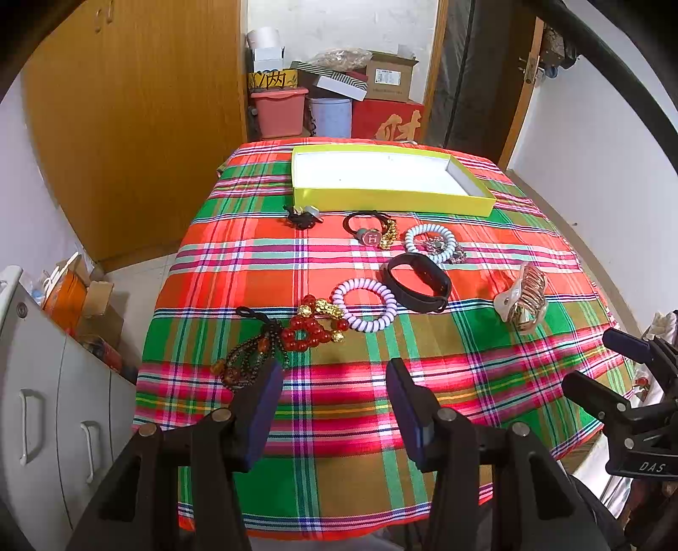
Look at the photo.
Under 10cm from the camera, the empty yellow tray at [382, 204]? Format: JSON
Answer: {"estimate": false}
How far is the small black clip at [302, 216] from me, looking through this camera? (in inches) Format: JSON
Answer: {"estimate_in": 10.5}
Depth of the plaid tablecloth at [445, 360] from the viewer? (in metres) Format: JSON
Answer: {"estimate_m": 0.190}
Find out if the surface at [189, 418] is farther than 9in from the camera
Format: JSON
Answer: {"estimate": false}
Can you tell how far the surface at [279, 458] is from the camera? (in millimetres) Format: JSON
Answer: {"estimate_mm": 142}
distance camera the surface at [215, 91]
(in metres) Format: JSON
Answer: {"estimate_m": 0.509}
